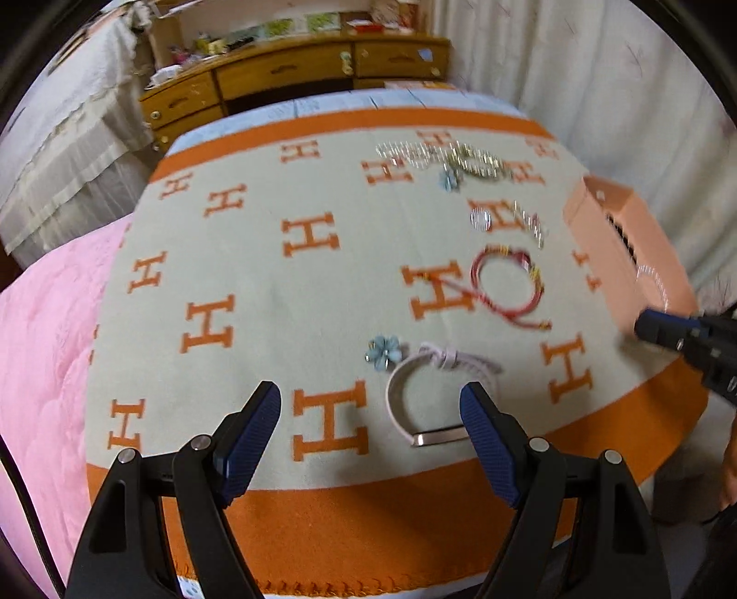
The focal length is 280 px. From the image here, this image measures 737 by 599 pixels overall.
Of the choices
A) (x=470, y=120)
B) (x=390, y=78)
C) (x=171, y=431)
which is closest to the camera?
(x=171, y=431)

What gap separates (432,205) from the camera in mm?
248

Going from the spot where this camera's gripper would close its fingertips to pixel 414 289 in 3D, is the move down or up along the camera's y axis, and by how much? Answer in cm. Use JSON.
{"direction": "up", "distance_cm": 5.2}

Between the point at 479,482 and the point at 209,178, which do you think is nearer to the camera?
the point at 479,482

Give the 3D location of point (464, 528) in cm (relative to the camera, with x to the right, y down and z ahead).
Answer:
(6.0, 13.2, 12.9)

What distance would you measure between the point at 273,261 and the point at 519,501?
22.3 cm

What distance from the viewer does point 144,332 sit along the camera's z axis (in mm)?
194

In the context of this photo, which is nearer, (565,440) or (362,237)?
(565,440)

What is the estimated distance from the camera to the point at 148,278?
0.221 metres

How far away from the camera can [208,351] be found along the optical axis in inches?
7.34

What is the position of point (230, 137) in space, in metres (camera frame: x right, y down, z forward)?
(-0.214, -0.276, 0.345)

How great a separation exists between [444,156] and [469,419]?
11.73 inches

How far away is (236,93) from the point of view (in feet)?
2.344

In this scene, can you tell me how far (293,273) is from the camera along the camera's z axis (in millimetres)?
215

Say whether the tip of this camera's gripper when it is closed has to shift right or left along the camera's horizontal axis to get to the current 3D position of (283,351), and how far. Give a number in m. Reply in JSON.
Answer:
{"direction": "left", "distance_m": 0.057}

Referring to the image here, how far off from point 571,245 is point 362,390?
24.8 centimetres

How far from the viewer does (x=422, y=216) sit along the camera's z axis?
0.241 meters

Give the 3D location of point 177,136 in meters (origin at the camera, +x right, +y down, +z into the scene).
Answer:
(-0.759, -0.706, 0.778)

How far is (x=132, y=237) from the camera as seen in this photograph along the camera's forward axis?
25.2 cm

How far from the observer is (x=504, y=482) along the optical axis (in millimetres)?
67

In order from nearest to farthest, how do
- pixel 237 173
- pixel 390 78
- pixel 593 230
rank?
pixel 593 230
pixel 237 173
pixel 390 78

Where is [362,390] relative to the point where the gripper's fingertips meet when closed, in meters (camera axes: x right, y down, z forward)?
(-0.003, 0.014, 0.043)

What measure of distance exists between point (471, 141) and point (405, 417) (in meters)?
0.351

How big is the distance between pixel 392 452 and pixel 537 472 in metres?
0.108

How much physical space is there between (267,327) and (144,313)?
0.134m

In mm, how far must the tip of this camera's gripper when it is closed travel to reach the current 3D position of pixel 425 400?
57

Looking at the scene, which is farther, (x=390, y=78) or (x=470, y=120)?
(x=390, y=78)
